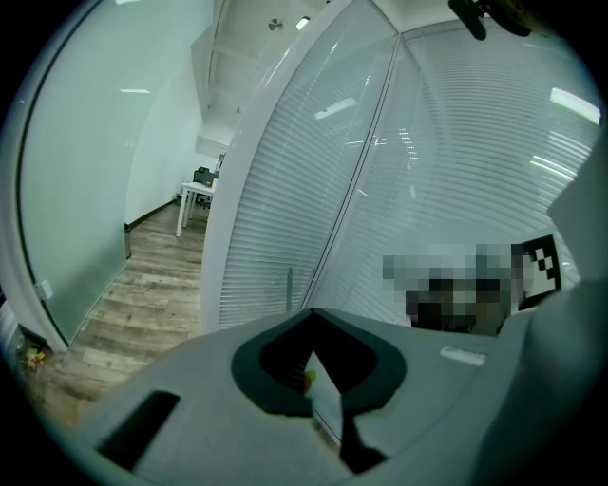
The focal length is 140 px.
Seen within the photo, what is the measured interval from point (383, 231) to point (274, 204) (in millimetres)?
383

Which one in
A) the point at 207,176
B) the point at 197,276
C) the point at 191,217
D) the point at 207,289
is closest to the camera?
the point at 207,289

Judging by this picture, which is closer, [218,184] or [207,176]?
[218,184]

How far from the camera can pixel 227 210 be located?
35.8 centimetres

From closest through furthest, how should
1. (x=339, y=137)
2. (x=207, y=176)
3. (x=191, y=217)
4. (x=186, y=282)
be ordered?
1. (x=339, y=137)
2. (x=186, y=282)
3. (x=207, y=176)
4. (x=191, y=217)

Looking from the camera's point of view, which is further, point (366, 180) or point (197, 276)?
point (197, 276)

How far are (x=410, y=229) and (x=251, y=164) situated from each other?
1.694 feet

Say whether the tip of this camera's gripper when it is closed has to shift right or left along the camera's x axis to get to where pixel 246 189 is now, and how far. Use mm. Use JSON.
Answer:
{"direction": "left", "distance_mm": 186}

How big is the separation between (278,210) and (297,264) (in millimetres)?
241

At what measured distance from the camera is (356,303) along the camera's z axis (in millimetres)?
505

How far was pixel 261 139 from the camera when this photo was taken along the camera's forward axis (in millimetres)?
344

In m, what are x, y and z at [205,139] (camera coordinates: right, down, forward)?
(-3.118, -3.099, 3.253)

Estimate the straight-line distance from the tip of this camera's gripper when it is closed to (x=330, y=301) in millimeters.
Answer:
541

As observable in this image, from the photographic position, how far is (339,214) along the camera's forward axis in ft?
1.922

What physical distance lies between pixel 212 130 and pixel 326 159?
5.084m

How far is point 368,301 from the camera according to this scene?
1.553 ft

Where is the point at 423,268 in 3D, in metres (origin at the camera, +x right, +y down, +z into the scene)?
(0.341, 0.082, 0.356)

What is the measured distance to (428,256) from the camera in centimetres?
34.7

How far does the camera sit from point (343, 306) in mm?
544

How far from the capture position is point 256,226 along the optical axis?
44.0cm

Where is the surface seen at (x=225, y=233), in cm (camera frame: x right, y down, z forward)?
(-23.7, -2.2, 37.6)

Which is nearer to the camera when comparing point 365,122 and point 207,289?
point 207,289

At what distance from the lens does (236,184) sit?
1.137 feet

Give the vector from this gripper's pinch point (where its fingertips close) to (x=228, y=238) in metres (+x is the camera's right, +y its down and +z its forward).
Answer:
(-0.241, -0.059, 0.276)

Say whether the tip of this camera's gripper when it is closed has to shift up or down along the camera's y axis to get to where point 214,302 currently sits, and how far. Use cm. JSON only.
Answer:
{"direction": "down", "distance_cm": 16.1}

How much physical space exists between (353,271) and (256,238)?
0.382 metres

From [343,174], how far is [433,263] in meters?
0.450
